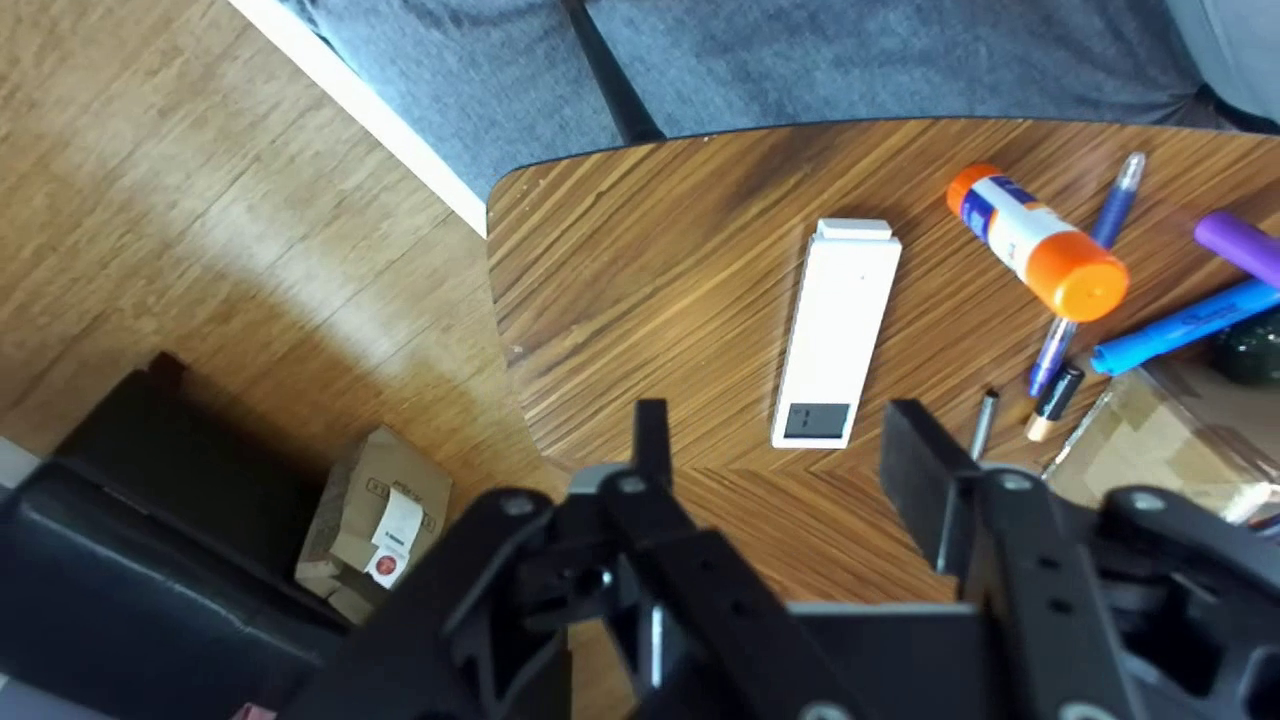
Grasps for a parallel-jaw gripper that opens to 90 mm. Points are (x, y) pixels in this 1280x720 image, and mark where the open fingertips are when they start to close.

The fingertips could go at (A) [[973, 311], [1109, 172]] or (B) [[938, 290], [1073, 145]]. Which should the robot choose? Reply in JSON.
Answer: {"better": "A", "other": "misses"}

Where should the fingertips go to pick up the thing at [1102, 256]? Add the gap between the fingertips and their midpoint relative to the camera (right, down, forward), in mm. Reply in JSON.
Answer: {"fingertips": [[1000, 298], [1104, 208]], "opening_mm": 49, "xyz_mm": [162, -44, 292]}

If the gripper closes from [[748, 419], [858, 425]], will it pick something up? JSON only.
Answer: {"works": false, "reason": "off_balance"}

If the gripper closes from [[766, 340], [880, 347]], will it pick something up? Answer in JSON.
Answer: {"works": true}

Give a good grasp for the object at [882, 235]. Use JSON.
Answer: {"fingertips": [[767, 330], [886, 337]]}

